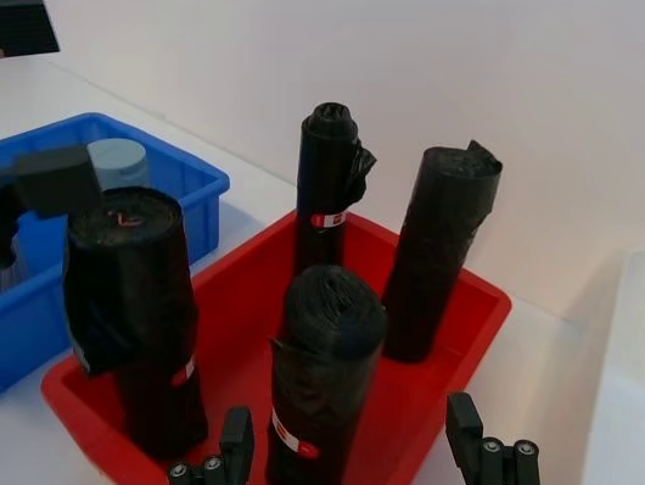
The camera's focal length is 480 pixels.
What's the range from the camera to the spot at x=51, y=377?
roughly 24.2 centimetres
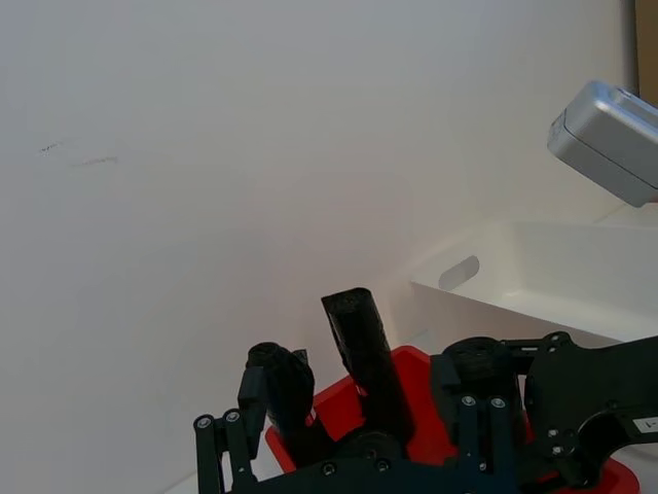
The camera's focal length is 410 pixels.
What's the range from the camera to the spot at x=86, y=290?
roughly 38.7 centimetres
